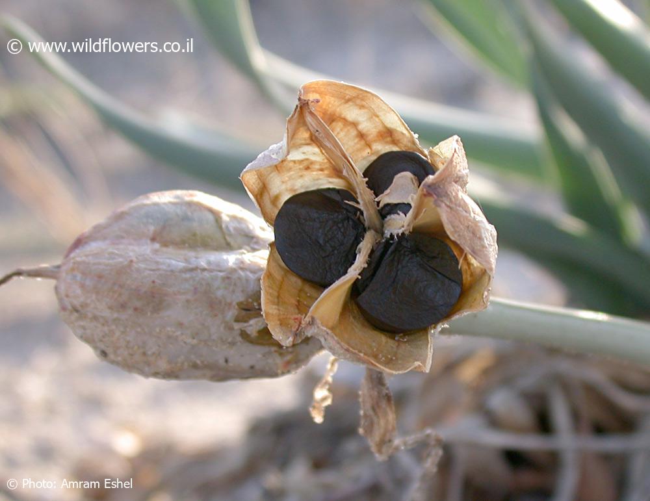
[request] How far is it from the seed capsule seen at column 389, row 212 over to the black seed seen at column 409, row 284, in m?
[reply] 0.009
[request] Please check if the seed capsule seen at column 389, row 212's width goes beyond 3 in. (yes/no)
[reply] No.
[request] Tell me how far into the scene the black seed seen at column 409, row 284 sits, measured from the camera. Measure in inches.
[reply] 4.9
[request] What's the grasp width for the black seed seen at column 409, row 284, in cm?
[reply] 1.1
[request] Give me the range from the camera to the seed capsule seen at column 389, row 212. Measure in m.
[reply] 0.129
